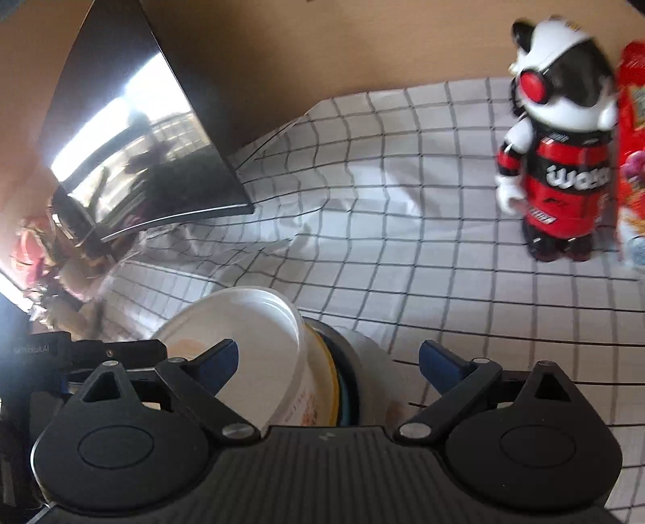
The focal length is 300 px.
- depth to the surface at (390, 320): 13.0in.
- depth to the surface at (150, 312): 20.4in.
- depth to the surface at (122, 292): 25.5in.
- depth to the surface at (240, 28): 11.4in.
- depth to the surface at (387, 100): 12.5in.
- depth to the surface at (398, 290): 13.7in.
